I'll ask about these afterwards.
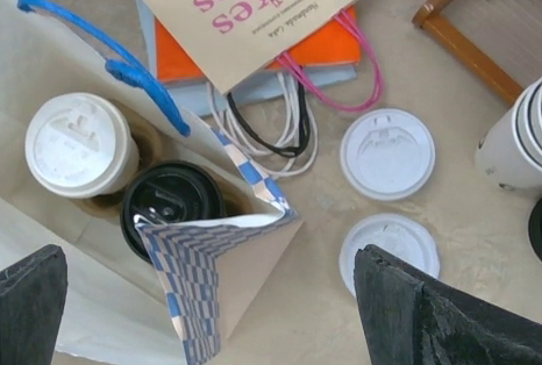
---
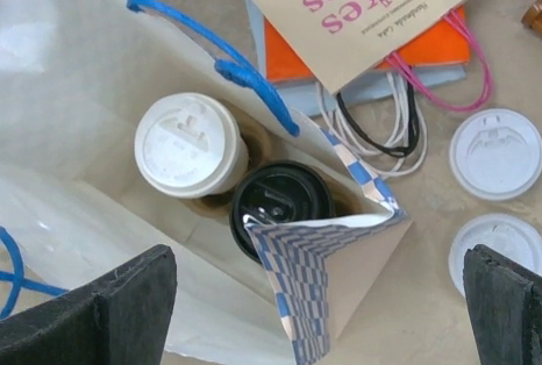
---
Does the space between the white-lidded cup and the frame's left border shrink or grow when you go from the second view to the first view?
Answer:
shrink
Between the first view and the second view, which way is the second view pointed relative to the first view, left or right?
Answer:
left
